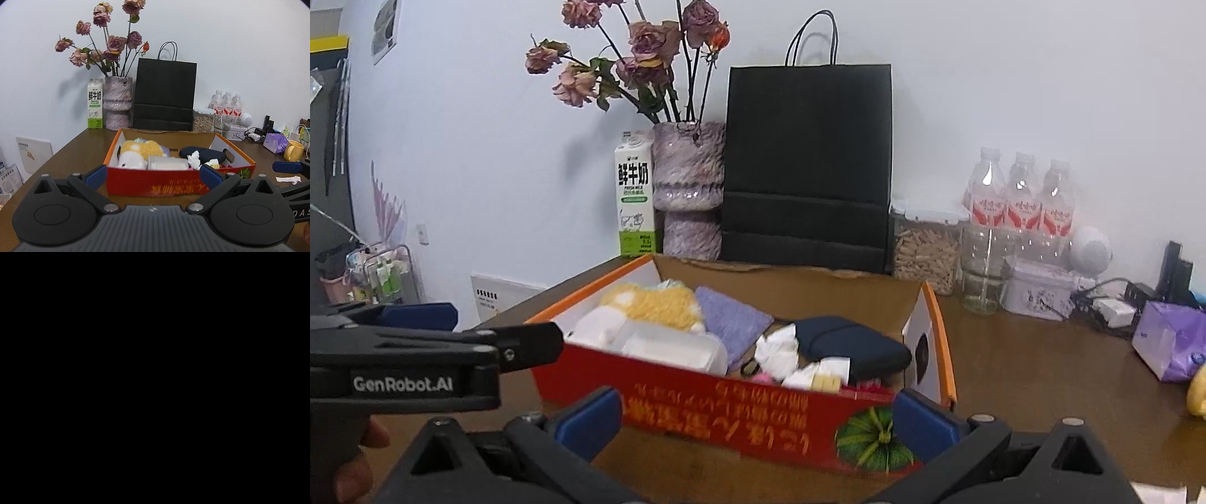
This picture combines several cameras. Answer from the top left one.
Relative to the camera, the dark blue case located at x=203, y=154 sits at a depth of 0.39 m.
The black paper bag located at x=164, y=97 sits 0.61 m from the camera.
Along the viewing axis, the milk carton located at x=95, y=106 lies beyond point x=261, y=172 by 0.27 m.
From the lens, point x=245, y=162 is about 0.31 m away.
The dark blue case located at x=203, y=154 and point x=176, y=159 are 0.13 m apart.
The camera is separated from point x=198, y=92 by 0.71 m.
